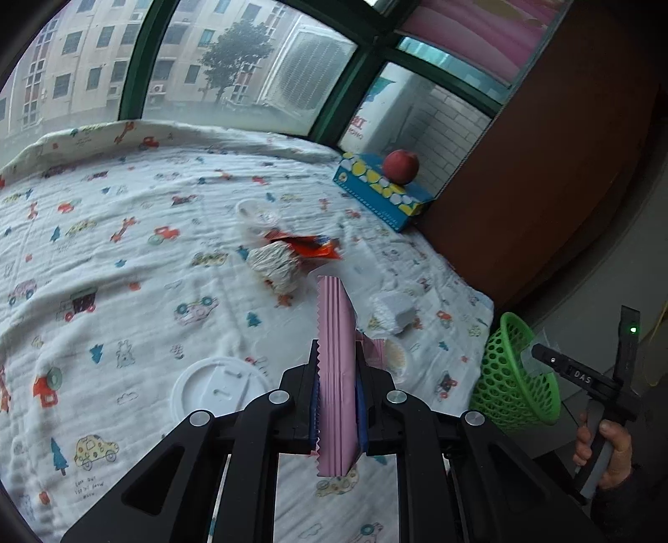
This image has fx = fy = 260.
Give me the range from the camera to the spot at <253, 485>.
I'd say 4.3 cm.
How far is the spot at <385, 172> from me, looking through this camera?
Looks like 55.1 cm.
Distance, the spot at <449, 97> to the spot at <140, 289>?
141.1 cm
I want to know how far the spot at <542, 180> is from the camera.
Somewhere near 38.2 cm.
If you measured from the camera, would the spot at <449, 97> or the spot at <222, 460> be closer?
The spot at <222, 460>.
